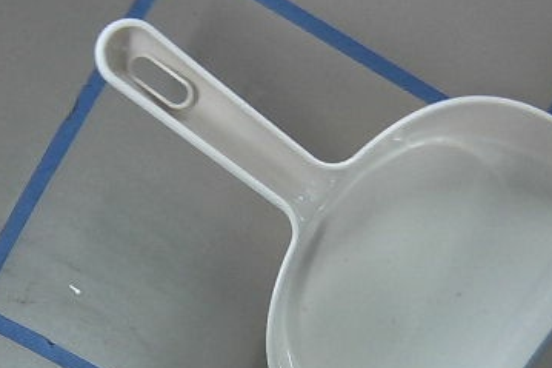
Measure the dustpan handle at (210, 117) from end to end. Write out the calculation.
True size ≈ 14.4 cm
Endpoints: (103, 33), (316, 202)
Size in the image = √((316 - 103)² + (202 - 33)²) = 272 px
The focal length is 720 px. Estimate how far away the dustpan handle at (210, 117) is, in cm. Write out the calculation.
Distance = focal length × true size / size in the image = 720 × 14.4 / 272 = 38.1 cm
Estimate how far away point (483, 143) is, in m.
0.414
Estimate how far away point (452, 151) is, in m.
0.417
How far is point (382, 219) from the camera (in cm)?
41.7
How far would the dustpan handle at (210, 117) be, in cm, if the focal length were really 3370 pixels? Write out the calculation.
Distance = focal length × true size / size in the image = 3370 × 14.4 / 272 = 178.4 cm
